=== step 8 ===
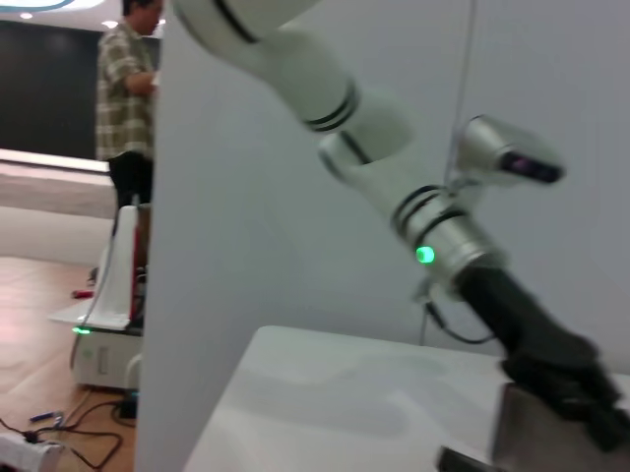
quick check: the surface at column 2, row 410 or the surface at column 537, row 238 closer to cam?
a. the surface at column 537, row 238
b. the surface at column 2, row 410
a.
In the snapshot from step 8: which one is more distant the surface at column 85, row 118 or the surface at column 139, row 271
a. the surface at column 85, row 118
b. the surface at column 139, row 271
a.
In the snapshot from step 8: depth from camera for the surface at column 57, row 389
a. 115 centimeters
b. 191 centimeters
b.
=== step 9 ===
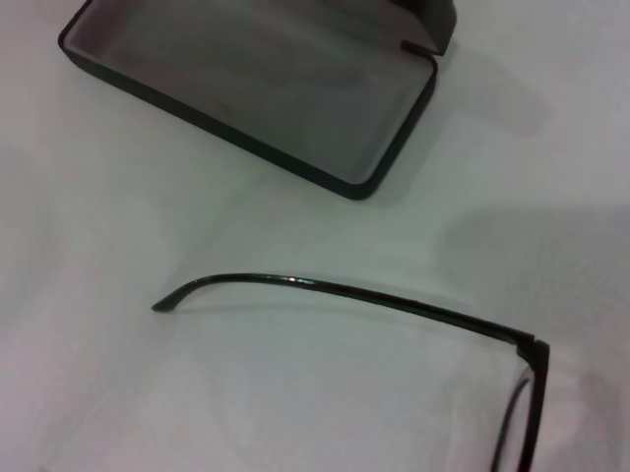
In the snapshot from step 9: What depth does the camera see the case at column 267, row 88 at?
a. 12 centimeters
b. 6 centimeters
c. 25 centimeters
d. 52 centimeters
c.
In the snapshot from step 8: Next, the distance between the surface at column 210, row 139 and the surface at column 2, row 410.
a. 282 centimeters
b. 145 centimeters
b.
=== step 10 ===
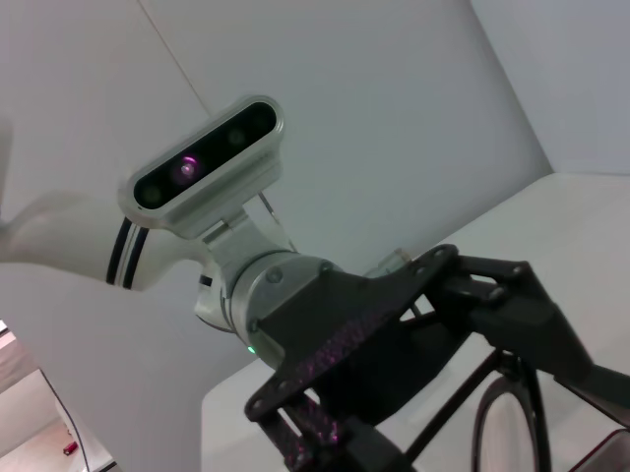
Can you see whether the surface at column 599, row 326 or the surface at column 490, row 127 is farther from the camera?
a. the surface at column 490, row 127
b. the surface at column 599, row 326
a.
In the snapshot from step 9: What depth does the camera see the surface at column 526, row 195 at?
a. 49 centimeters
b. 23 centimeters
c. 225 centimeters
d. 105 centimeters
b.
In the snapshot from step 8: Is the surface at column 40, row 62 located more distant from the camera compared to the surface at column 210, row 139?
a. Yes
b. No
a.
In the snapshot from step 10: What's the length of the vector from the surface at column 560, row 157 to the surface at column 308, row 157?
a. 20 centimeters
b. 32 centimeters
b.
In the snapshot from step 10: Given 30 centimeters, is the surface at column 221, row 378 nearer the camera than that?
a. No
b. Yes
a.
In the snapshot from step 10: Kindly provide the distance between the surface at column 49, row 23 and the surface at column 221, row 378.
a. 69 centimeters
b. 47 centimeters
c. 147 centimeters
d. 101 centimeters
b.
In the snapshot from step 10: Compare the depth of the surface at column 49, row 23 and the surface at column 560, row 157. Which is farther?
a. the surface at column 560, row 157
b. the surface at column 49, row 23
a.
